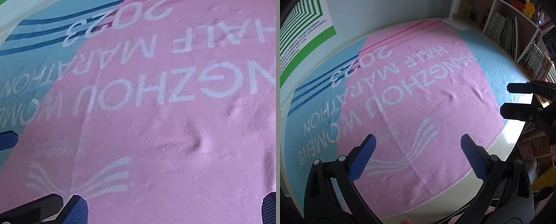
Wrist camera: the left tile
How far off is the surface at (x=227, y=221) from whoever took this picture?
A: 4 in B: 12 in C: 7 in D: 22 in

C

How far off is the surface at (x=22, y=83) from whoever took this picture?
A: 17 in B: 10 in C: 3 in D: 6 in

A

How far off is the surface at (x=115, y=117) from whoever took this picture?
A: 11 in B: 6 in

A

